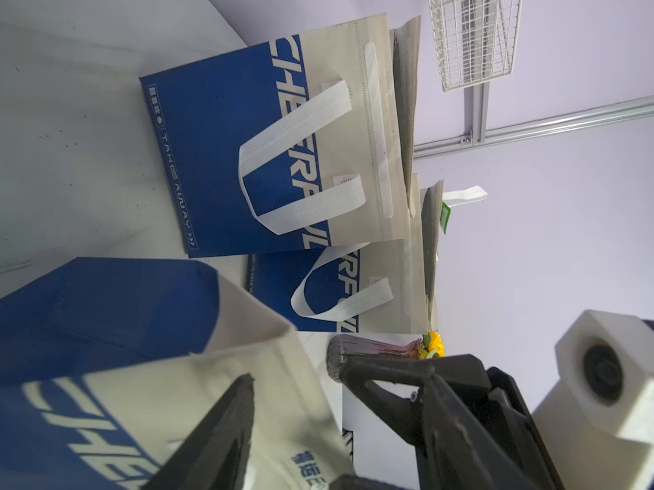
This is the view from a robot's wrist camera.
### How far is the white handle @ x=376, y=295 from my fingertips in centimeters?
26.9 cm.

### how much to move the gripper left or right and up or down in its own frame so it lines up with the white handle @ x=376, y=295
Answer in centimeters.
Right by 4.3 cm, down by 14.3 cm.

